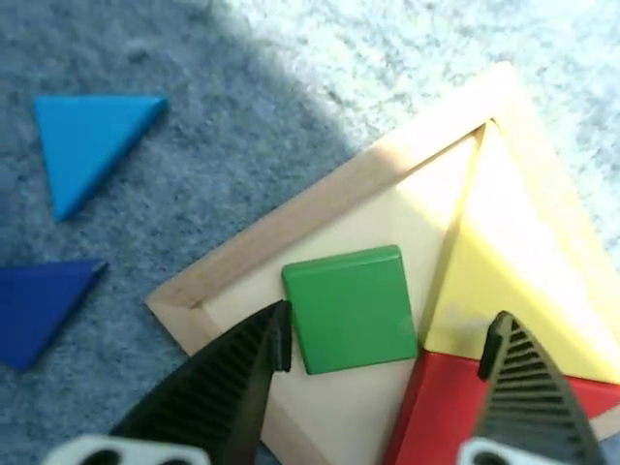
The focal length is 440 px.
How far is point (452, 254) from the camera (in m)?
0.126
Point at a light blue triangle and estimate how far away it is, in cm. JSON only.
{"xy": [88, 136], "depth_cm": 11.7}
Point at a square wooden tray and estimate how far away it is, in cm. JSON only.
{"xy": [320, 207], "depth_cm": 12.5}
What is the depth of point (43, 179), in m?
0.130
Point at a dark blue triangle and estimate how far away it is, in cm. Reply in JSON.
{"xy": [39, 301], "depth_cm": 13.1}
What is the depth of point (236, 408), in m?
0.085
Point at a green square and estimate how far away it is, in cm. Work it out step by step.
Pixel: (354, 308)
Edge pixels: (339, 255), (360, 366)
Span in pixels = sqrt((360 - 339)**2 + (366 - 255)**2) = 113 px
Actual span ~ 3.6 cm
Depth = focal length * actual span / span in pixels = 440 * 3.6 / 113 = 14.0 cm
